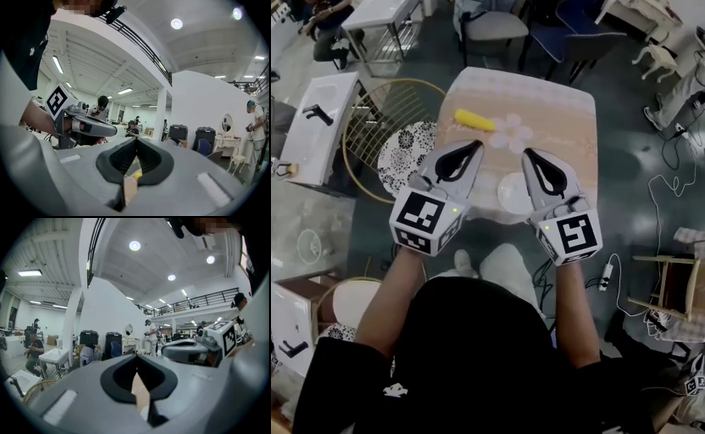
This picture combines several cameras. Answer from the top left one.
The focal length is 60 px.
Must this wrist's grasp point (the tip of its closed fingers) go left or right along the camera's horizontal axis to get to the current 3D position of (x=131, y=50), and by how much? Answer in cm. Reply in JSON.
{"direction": "left", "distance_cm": 10.3}

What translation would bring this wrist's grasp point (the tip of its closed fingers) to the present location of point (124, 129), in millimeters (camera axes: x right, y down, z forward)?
(-860, 1638, 4163)

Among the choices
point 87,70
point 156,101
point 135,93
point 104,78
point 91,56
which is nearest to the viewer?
point 91,56

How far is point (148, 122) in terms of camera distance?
5904 millimetres

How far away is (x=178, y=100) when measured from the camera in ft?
8.468

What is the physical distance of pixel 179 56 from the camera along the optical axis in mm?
3886

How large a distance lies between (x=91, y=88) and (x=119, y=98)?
2.320m

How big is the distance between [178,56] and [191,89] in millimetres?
3919

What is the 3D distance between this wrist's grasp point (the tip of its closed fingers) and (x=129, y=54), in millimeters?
1615

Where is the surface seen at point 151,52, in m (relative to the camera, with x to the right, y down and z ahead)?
(0.646, -2.217, 2.145)

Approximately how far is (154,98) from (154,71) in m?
2.875

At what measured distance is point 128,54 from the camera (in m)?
1.183

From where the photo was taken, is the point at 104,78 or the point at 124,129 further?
the point at 124,129

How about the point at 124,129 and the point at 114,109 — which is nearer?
the point at 124,129

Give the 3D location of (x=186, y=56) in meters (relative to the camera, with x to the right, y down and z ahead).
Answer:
(4.129, -4.081, 3.530)

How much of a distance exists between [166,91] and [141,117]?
13.845ft

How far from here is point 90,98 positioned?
4.880 metres

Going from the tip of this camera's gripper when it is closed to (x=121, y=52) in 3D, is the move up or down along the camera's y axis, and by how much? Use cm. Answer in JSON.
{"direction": "up", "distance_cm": 123.7}

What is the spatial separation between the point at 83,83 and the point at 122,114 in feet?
13.493

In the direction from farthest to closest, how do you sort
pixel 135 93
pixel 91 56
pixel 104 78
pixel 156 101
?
pixel 156 101 → pixel 135 93 → pixel 104 78 → pixel 91 56

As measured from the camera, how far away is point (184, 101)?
2.397m

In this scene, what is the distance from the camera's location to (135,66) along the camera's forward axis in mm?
1521

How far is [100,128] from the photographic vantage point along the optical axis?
0.405 feet

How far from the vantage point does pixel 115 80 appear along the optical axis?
9.085 feet

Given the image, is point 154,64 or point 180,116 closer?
point 154,64

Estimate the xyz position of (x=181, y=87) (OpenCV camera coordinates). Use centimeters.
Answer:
(215.0, -89.2, 259.7)

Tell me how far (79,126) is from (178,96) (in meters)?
3.306
